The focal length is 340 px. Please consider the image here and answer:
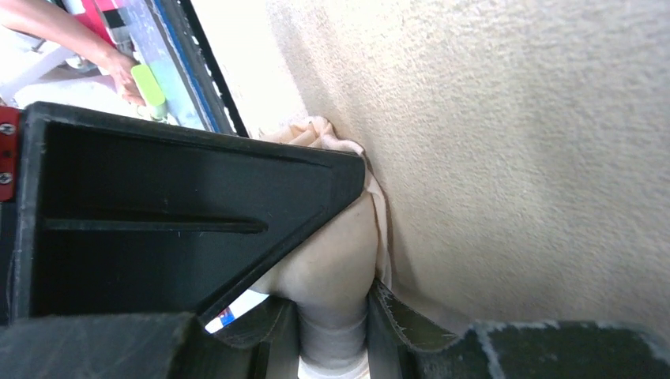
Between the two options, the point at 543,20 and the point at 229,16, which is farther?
the point at 229,16

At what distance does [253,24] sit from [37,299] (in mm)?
118

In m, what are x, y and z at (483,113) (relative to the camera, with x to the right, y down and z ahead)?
(0.027, -0.015, 0.065)

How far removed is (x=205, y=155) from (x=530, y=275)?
83 millimetres

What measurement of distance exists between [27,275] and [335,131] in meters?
0.090

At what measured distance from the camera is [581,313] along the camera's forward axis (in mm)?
67

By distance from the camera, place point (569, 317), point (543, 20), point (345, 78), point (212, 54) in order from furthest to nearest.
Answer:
point (212, 54) → point (345, 78) → point (569, 317) → point (543, 20)

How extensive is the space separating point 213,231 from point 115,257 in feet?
0.077

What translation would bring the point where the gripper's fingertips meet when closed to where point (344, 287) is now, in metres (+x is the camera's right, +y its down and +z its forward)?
(0.004, -0.006, -0.037)

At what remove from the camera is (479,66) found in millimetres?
61

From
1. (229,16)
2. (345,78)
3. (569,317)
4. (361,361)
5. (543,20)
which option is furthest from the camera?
(229,16)

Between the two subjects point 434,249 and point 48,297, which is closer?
point 48,297

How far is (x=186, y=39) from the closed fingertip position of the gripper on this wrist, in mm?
216

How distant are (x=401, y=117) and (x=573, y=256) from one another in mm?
48

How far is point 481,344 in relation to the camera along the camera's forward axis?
0.033 metres

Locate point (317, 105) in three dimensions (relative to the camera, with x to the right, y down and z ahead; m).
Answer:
(-0.009, -0.032, 0.125)

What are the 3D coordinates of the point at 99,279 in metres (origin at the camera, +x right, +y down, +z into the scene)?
(-0.058, 0.021, 0.082)

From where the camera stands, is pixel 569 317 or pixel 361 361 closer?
pixel 569 317

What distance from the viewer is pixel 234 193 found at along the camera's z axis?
95 mm

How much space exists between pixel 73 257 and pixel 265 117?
0.402 ft

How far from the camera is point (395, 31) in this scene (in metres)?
0.075

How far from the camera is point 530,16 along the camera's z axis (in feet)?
0.164

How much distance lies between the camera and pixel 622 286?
0.057 meters

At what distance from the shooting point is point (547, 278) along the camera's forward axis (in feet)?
0.230

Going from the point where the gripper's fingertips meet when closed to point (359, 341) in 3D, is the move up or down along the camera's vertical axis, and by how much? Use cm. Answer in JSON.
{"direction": "down", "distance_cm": 1.8}

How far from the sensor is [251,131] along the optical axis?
0.226 m

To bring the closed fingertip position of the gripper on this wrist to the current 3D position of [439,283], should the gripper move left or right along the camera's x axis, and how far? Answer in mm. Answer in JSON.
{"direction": "right", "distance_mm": 34}
